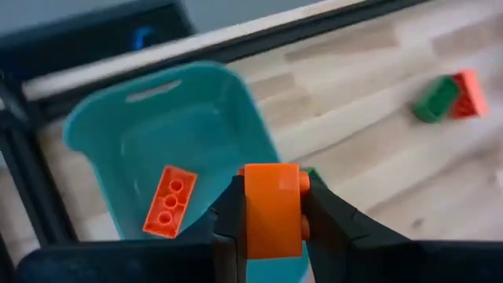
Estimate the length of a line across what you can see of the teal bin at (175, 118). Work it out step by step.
Physical size ≈ 14.6 cm
Edge pixels: (100, 184), (250, 96)
Size in pixels = √((250 - 100)² + (184 - 96)²) = 174 px
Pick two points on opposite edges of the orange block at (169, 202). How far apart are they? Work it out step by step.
Physical size ≈ 3.1 cm
Edge pixels: (154, 197), (185, 208)
Size in pixels = √((185 - 154)² + (208 - 197)²) = 33 px
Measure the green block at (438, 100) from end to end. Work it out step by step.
Physical size ≈ 6.8 cm
Edge pixels: (421, 119), (455, 83)
Size in pixels = √((455 - 421)² + (119 - 83)²) = 50 px
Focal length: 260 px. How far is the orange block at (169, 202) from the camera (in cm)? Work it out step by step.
Distance from the camera = focal length · physical size / size in pixels = 260 · 3.1 / 33 = 24.4 cm
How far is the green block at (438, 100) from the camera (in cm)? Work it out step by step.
Distance from the camera = focal length · physical size / size in pixels = 260 · 6.8 / 50 = 35.4 cm
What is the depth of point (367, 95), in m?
0.33
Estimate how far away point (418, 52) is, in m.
0.36
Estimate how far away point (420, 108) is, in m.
0.33
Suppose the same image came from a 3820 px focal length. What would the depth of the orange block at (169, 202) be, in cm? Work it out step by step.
Distance from the camera = focal length · physical size / size in pixels = 3820 · 3.1 / 33 = 358.8 cm
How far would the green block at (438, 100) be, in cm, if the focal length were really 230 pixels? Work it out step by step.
Distance from the camera = focal length · physical size / size in pixels = 230 · 6.8 / 50 = 31.3 cm
